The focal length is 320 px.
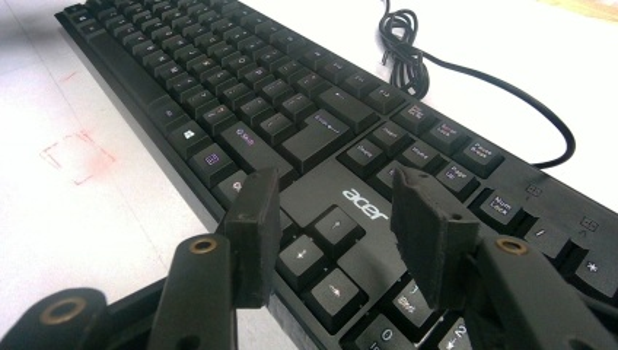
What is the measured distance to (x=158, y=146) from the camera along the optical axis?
0.171 metres

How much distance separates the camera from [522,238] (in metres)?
0.124

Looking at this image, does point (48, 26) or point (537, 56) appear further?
point (48, 26)

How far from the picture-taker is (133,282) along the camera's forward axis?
0.138 m

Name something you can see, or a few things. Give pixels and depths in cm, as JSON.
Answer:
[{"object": "faint red square", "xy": [77, 156], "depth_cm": 18.7}, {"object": "Acer logo", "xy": [365, 203], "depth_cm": 14.1}]

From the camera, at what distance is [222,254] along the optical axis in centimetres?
6.7

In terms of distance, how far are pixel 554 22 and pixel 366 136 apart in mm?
255

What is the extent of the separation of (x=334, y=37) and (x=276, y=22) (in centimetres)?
5.4

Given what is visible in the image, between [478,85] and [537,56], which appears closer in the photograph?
[478,85]

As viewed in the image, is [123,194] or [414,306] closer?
[414,306]

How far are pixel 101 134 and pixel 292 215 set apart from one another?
5.63 inches

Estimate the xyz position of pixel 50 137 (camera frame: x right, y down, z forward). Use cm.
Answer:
(-16.2, -2.3, 19.7)

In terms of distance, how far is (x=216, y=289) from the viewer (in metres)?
0.058

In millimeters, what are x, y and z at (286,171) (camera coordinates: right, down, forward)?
(-10, -1, 150)

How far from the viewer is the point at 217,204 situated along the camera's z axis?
0.144 metres

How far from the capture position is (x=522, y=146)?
0.608 ft

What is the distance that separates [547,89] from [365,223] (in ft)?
0.608

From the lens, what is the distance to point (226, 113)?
0.578 ft
